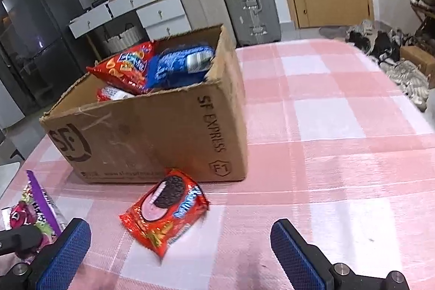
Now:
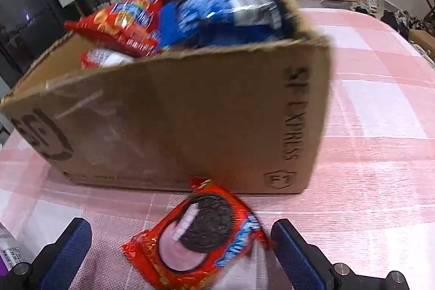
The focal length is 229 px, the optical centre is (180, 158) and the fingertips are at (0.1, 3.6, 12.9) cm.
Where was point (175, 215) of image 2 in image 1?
[152, 189]
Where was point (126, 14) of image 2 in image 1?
[128, 62]
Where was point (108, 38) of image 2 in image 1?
[116, 79]
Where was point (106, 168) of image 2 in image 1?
[112, 166]
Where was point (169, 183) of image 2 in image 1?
[153, 176]
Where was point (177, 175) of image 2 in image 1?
[157, 168]
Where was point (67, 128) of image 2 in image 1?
[88, 137]
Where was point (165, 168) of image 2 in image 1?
[149, 163]
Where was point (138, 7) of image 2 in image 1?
[136, 57]
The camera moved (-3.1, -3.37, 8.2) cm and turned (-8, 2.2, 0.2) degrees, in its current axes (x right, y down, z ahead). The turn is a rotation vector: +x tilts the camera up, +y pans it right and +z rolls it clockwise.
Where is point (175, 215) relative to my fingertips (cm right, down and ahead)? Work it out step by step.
In image 1: (152, 189)
Lens distortion: small
Without the rotation = (152, 189) rotated by (8, -2.2, -0.2) degrees = (143, 157)
Parallax in y = 157 - 215 = -58 px
Pixels from centre = 157 - 158 = -1 px
Depth = (focal length * move down - pixels from centre * move ahead) / parallax = (229 * (-3.37) - (-1) * 8.2) / (-58) = (-771.73 - (-8.2)) / (-58) = -763.53 / (-58) = 13.2 cm
Right of the camera = (x - centre x) * depth / focal length = (175 - 180) * 13.2 / 229 = -0.3 cm
Down from the camera = (y - centre y) * depth / focal length = (215 - 158) * 13.2 / 229 = 3.3 cm
From the fingertips = (right, down, depth) - fingertips = (-0.3, 3.3, 13.2) - (0.1, 3.6, 12.9) = (-0.4, -0.3, 0.3) cm
If I closed now, would that point be between the fingertips? yes
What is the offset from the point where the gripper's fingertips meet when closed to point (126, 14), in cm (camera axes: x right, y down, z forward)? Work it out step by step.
In image 1: (128, 62)
Lens distortion: too large to triangulate
Depth by eye ~ 16.3 cm
Right of the camera ~ -4.6 cm
Down from the camera ~ -12.2 cm
From the fingertips = (right, down, depth) - fingertips = (-4.6, -12.2, 16.3) - (0.1, 3.6, 12.9) = (-4.7, -15.8, 3.4) cm
If I closed now, would that point be between the fingertips? no
